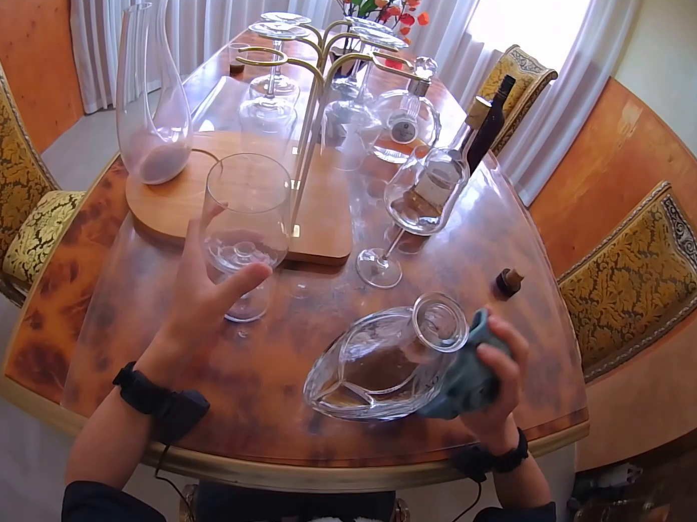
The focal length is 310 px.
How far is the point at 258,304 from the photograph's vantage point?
39.8cm

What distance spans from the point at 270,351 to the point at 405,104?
1.764ft

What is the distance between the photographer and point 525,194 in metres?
2.195

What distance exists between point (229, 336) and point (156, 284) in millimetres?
137

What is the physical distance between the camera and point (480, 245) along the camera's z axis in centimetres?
60.0

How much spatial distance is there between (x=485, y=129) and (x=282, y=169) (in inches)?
18.96

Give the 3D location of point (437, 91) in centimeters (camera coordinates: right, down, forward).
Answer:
(41.5, -73.8, 118.2)

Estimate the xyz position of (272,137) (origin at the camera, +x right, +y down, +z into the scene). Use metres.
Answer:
(-0.141, -0.239, 0.547)

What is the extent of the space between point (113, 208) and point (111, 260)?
105 mm

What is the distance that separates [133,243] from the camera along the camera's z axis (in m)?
0.418

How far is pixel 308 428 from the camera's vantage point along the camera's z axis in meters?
0.322

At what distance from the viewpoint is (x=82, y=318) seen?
0.295m

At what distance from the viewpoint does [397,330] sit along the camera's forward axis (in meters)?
0.255

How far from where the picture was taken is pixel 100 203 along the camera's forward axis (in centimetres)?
40.3

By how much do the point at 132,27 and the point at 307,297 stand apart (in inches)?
93.62

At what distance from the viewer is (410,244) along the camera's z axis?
0.536 meters

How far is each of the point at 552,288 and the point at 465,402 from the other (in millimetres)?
508

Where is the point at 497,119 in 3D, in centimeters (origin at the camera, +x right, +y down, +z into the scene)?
(35.5, -31.8, 60.1)
